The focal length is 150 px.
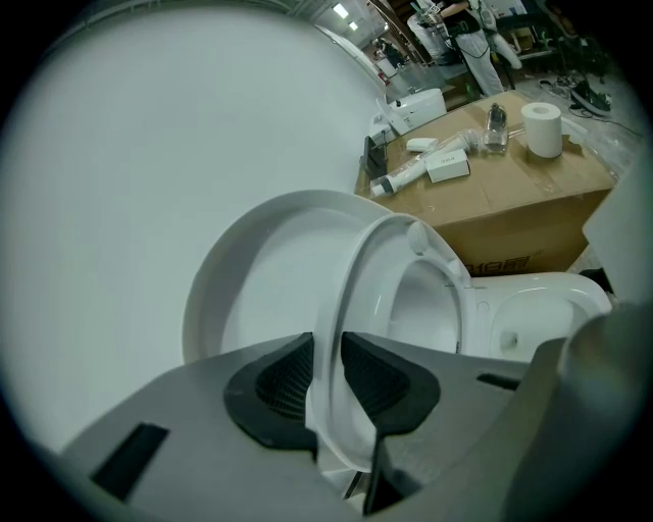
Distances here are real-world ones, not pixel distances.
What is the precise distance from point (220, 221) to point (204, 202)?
60 mm

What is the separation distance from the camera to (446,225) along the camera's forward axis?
0.960 feet

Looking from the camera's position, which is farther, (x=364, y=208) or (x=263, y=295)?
(x=364, y=208)

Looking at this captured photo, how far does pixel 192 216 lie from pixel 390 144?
831 mm

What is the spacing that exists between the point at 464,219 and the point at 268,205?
37.0 cm

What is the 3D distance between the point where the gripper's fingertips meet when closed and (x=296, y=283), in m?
0.07

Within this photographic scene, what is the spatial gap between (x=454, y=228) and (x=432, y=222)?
0.05m

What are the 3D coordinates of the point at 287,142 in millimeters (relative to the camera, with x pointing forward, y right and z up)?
(444, -140, 404)

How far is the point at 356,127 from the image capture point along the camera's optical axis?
0.77 metres

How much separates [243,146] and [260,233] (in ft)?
1.31

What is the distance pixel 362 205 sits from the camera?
205 millimetres

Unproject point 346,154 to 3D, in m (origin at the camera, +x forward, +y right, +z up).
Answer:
(0.641, 0.085, 0.497)

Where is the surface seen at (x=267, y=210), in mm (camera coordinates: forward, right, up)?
(142, -59, 49)

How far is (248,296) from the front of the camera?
0.443ft

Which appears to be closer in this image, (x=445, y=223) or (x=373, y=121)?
(x=445, y=223)

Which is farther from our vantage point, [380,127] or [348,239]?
[380,127]

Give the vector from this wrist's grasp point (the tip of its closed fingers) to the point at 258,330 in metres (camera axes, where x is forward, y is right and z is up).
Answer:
(0.022, -0.074, -0.014)

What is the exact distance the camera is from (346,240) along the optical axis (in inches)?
8.31

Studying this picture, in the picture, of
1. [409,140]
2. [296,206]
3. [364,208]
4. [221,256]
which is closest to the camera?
[221,256]

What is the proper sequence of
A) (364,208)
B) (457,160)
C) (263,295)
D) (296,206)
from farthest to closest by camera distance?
1. (457,160)
2. (364,208)
3. (296,206)
4. (263,295)

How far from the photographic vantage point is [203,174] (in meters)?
0.28

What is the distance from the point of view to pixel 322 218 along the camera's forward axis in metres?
0.19

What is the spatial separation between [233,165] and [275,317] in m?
0.41

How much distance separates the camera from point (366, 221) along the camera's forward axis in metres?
0.22

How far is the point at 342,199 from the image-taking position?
0.622 feet

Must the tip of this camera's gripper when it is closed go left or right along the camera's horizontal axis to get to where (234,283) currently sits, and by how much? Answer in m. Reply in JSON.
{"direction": "left", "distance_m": 0.093}
